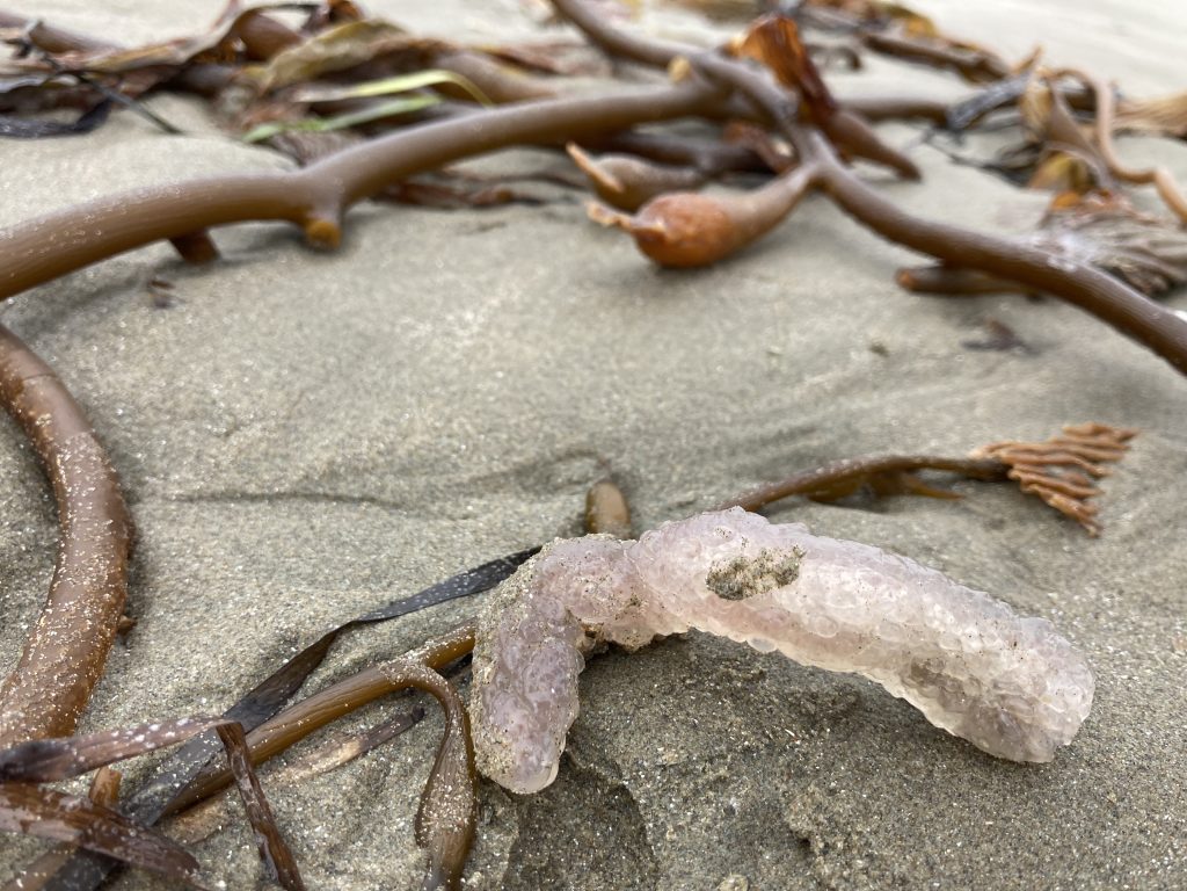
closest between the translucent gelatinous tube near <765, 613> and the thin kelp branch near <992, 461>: the translucent gelatinous tube
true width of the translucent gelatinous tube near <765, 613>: 0.022 meters
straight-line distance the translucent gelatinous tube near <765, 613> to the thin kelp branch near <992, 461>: 0.103 meters
